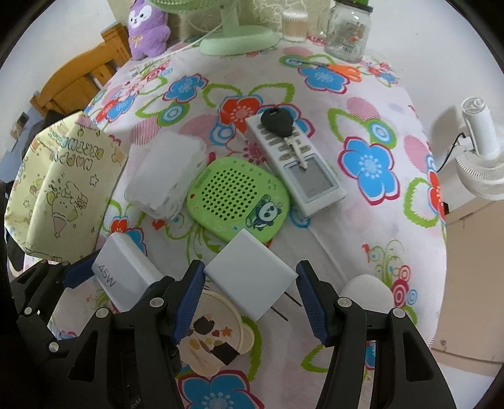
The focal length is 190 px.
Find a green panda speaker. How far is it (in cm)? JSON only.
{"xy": [236, 198], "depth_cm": 17.0}
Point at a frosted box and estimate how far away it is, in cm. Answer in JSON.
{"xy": [167, 173], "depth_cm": 16.2}
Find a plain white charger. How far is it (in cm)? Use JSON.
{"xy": [249, 271], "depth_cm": 10.9}
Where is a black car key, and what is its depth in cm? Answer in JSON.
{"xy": [279, 121], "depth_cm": 17.1}
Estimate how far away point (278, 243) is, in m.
0.163
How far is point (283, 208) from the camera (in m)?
0.163
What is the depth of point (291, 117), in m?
0.171
